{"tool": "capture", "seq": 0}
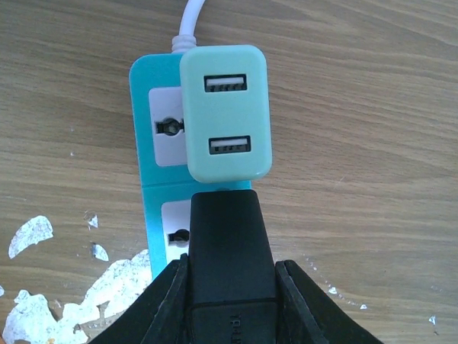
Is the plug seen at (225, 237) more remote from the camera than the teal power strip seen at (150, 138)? No.
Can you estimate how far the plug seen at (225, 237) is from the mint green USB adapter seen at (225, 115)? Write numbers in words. Four centimetres.
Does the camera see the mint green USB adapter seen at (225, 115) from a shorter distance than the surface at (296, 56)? Yes.
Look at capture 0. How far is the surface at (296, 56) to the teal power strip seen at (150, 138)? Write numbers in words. Nine centimetres.
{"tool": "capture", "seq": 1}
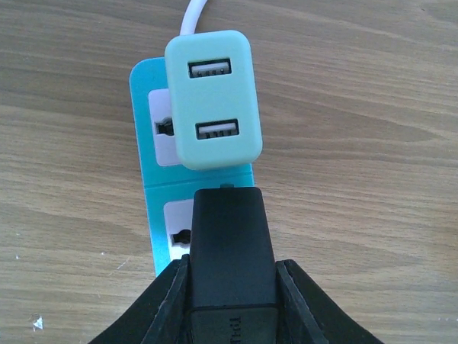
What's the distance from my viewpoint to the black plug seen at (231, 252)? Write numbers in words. Nine centimetres.
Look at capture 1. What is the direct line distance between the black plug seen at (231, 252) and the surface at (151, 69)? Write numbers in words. Eight centimetres.
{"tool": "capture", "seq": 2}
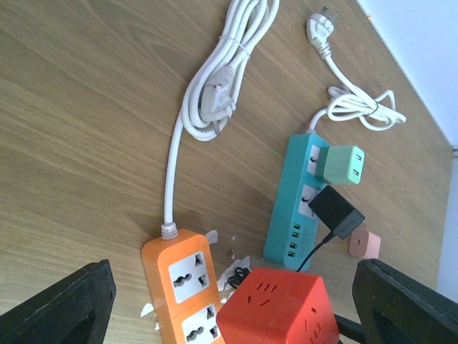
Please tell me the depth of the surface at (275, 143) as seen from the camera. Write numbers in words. Thirty-six centimetres.
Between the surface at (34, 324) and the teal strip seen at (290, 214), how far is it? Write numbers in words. Twenty-nine centimetres.
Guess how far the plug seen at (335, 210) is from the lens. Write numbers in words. Thirty-one centimetres.
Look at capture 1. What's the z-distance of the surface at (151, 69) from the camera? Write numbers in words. Twelve centimetres.
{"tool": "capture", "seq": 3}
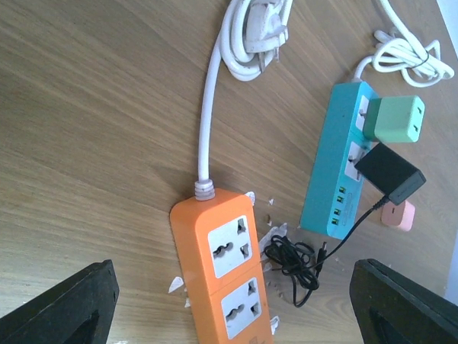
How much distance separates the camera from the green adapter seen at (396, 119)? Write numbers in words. Twenty-eight centimetres.
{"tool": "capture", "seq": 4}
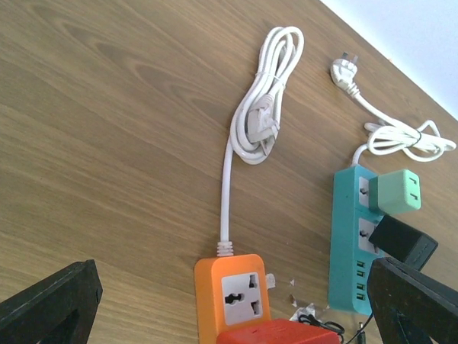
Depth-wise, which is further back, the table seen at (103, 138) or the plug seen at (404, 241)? The plug.
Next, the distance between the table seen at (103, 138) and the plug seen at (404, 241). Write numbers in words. Twenty-eight centimetres.
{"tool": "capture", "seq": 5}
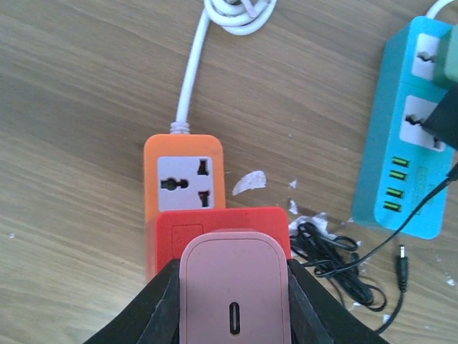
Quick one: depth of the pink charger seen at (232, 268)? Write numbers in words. Eight centimetres.
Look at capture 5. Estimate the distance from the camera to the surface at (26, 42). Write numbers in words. Twenty-two centimetres.
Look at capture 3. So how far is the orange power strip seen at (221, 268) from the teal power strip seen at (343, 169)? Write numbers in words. Sixteen centimetres.
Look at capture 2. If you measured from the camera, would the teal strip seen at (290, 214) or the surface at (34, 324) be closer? The surface at (34, 324).
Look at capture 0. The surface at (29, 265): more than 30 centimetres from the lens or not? No.
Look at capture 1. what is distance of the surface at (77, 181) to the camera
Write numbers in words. Fifteen centimetres.
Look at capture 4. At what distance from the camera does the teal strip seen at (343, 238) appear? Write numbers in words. Thirty-two centimetres.
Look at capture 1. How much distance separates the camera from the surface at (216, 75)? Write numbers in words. Eight centimetres.
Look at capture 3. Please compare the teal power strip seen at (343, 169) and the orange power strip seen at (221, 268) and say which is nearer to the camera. The orange power strip.
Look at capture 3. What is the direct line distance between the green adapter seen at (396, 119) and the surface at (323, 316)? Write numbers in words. Twenty-three centimetres.
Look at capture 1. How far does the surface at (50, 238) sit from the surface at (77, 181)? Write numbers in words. Three centimetres.
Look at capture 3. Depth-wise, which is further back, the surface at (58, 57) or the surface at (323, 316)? The surface at (323, 316).
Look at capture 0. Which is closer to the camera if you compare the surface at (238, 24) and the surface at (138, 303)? The surface at (138, 303).
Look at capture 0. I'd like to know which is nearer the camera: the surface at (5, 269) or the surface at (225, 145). The surface at (225, 145).
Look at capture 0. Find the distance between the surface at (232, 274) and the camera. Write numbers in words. Eight centimetres.
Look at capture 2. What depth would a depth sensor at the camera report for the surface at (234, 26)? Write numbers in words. Twenty-nine centimetres.
